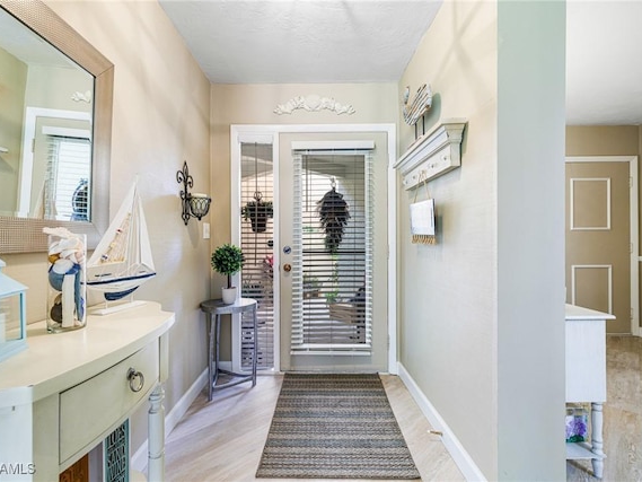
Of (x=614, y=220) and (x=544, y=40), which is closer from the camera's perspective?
(x=544, y=40)

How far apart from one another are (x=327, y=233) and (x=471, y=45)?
5.46 feet

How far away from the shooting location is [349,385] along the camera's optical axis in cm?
254

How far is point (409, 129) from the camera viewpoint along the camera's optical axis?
2516 mm

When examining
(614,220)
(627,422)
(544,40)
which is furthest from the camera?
(614,220)

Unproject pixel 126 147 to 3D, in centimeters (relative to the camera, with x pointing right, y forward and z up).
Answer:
(-93, 151, 45)

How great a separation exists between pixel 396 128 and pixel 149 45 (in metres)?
1.92

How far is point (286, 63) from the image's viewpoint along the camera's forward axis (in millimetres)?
2470

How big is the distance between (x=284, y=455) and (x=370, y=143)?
2353mm

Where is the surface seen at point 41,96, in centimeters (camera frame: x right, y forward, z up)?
(-89, 100, 46)

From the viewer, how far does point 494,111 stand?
1294mm

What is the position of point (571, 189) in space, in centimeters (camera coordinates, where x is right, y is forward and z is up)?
(313, 398, 65)

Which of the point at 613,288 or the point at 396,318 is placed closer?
the point at 396,318

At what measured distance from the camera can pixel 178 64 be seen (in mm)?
2112

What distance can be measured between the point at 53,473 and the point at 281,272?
2201 mm

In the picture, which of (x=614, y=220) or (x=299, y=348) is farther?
(x=614, y=220)

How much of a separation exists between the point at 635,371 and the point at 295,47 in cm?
403

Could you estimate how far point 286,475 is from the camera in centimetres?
157

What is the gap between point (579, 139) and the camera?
13.1 feet

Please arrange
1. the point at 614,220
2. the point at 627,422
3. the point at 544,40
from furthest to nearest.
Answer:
the point at 614,220, the point at 627,422, the point at 544,40

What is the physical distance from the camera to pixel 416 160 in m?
2.08

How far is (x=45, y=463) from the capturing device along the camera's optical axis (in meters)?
0.57

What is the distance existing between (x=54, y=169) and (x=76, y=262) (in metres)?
0.35
